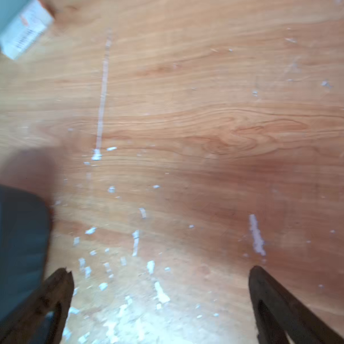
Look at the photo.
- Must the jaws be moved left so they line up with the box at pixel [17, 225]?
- yes
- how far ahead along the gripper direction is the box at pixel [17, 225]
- I'd say 2.7 inches.
